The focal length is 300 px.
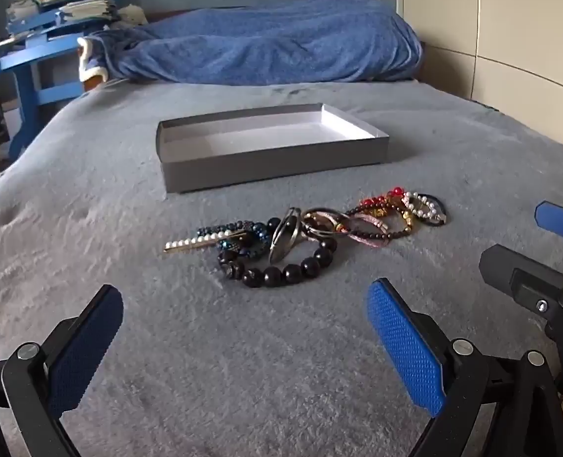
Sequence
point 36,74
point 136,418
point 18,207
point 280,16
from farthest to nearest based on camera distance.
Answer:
point 36,74
point 280,16
point 18,207
point 136,418

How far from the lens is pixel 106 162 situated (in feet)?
1.25

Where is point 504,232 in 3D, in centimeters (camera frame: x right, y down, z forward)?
(23.8, 1.0, 26.0)

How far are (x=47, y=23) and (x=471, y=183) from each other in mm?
2072

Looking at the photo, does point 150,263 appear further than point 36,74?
No

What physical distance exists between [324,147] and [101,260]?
266 millimetres

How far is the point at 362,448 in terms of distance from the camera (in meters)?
0.12

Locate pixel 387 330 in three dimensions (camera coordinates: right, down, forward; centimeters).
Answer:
(3.9, 3.7, 10.1)

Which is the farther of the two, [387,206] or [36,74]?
[36,74]

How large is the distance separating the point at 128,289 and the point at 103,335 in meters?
0.12

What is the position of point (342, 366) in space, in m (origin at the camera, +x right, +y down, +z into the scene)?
(0.036, 0.077, 0.157)

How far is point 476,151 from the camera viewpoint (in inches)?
18.28

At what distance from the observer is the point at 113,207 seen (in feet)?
0.95

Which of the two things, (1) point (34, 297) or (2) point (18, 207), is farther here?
(2) point (18, 207)

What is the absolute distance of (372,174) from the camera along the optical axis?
1.200ft

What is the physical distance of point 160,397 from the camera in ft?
0.44

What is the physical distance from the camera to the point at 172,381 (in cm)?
14.4

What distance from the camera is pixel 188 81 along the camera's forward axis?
98.4 cm

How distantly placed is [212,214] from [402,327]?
22.9 cm

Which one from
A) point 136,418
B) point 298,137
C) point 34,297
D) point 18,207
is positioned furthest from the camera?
point 298,137

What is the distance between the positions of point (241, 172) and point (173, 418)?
257 millimetres

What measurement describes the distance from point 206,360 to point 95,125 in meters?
0.59

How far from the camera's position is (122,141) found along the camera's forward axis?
45.6 centimetres
